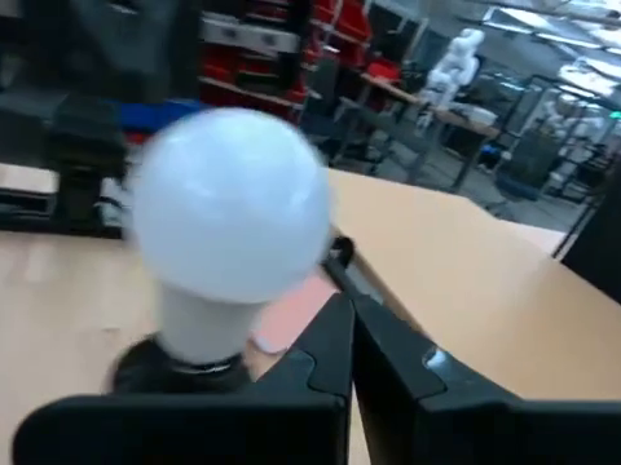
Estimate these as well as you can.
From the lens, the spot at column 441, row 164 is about 3.82 m away.
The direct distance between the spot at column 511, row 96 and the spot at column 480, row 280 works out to 4.75 m.
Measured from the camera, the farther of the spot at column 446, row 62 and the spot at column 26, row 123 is the spot at column 446, row 62.
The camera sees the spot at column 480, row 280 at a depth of 0.83 m.
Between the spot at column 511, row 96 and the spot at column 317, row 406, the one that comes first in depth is the spot at column 317, row 406.
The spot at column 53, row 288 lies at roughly 0.45 m from the camera.
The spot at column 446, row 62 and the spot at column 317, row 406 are 3.38 m apart.
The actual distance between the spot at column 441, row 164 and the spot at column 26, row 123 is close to 3.17 m.
